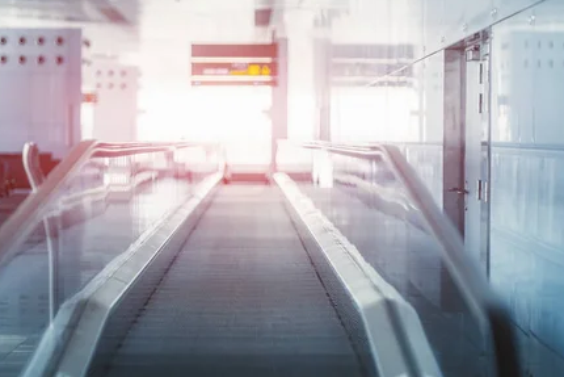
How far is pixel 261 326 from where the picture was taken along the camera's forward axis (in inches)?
277

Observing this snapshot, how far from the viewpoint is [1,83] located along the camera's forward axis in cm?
2736

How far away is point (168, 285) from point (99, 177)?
4.18m

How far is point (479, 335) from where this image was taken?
157 inches

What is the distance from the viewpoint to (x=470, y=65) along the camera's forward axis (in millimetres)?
9029

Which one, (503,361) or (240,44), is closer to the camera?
(503,361)

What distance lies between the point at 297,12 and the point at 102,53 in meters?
15.6

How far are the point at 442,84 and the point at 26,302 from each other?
15.7 ft

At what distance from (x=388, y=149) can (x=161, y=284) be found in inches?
128

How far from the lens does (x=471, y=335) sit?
17.0 feet

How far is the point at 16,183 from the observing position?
23.3 m

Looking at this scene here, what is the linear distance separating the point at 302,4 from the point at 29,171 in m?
9.40

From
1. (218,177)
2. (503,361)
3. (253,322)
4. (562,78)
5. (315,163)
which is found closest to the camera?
(503,361)

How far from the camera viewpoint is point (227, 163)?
33644 millimetres

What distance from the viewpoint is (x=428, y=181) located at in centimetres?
1047

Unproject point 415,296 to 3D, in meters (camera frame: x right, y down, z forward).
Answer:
(1.11, 0.90, 8.19)

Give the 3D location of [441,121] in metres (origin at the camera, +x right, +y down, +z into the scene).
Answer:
(1.53, -0.64, 9.46)

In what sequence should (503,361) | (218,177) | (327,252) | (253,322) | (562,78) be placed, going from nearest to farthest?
(503,361) → (562,78) → (253,322) → (327,252) → (218,177)

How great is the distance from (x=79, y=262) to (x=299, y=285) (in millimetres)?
3126

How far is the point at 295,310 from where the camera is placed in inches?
295

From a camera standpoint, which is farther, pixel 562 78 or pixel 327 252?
pixel 327 252

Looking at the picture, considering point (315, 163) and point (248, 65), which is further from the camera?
point (248, 65)

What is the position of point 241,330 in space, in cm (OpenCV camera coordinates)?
(-28, 100, 688)
